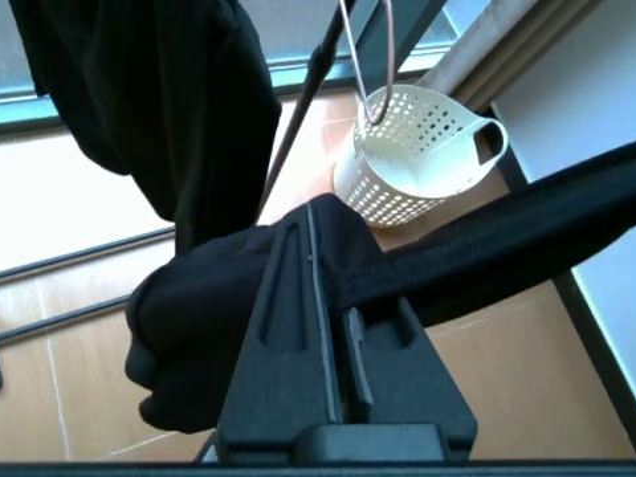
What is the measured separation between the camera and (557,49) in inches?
54.50

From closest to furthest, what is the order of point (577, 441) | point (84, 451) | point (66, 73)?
point (66, 73)
point (84, 451)
point (577, 441)

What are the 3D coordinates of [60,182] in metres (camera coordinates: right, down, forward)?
(-0.747, -0.164, 1.197)

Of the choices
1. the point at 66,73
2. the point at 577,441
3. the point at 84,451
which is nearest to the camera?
the point at 66,73

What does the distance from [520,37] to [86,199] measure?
4.243 feet

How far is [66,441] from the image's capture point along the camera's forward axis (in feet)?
3.332

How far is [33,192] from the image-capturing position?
1.166 metres

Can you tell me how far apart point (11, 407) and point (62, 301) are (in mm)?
277

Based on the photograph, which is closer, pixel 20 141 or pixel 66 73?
pixel 66 73

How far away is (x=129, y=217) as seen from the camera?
1.222 meters

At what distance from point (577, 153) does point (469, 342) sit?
27.10 inches

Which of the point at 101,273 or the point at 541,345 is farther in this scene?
the point at 541,345

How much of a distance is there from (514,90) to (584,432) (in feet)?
3.806

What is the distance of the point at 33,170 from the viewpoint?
118.4 cm

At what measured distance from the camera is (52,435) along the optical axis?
1010 millimetres

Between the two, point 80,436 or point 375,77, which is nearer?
point 80,436

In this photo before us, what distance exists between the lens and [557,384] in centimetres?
145.9

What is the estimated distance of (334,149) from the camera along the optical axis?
151.7 centimetres

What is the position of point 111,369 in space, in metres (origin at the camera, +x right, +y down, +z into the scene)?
(-0.541, 0.343, 1.094)

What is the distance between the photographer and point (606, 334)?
4.846 ft

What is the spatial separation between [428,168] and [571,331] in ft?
2.471

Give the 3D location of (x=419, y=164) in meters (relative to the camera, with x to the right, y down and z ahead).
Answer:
(0.337, -0.249, 1.486)

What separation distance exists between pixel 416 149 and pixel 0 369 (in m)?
1.358
